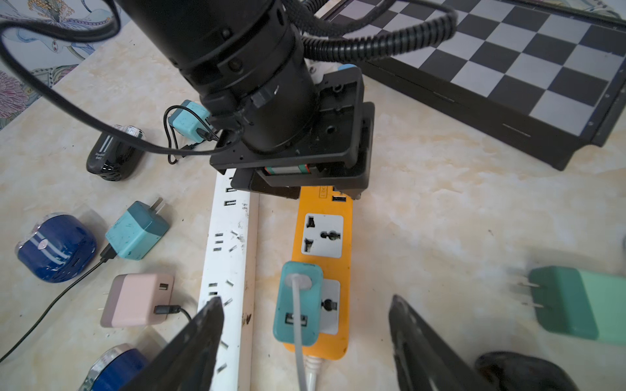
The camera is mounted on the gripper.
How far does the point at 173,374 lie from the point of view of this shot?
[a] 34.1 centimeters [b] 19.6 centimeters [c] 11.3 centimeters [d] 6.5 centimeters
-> [d] 6.5 centimeters
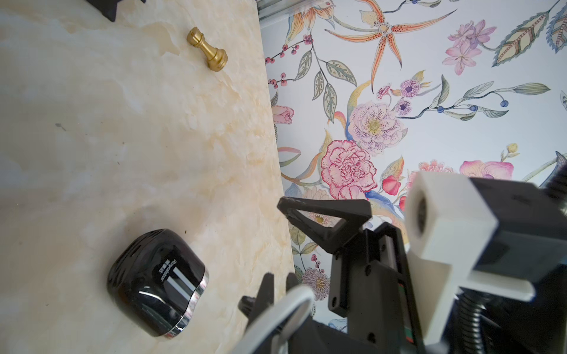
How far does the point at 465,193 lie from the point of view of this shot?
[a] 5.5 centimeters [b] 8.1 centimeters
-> [b] 8.1 centimeters
